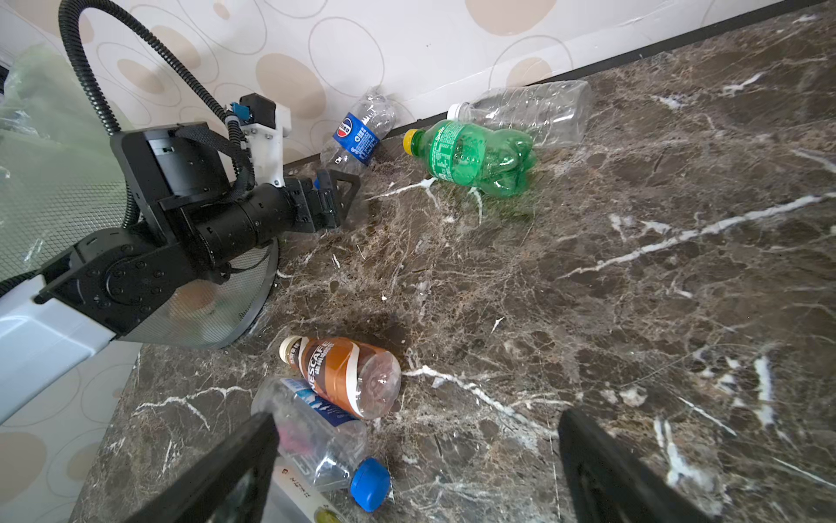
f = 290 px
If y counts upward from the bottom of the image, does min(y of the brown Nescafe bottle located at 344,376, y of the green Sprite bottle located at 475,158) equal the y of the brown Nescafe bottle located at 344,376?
Yes

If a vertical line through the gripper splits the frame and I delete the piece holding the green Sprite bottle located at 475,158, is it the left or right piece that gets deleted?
Right

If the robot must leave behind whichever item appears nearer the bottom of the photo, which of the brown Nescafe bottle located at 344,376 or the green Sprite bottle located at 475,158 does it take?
The green Sprite bottle

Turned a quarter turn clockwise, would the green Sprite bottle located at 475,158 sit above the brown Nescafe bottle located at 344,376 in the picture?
No

